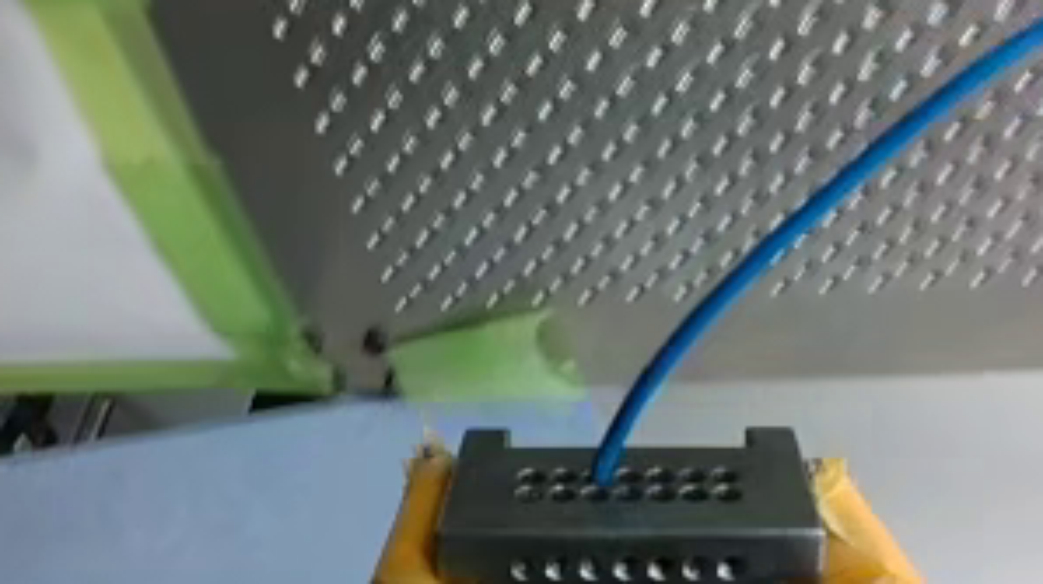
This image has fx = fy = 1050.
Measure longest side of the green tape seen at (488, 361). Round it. Maybe 3 in.
